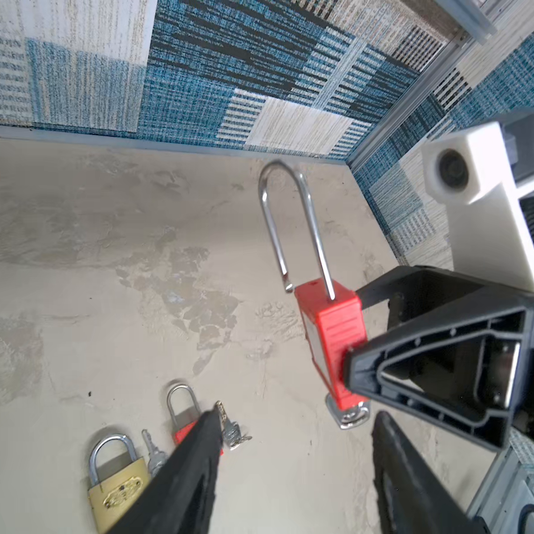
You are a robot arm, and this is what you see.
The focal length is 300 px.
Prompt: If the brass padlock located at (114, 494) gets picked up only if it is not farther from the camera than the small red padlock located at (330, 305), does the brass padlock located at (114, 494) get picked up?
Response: no

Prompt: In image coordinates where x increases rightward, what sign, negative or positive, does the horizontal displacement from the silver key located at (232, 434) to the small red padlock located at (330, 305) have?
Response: positive

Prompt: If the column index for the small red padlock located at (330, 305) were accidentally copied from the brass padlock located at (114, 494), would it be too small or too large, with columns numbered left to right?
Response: too small

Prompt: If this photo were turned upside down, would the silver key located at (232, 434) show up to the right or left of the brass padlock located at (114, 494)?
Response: left

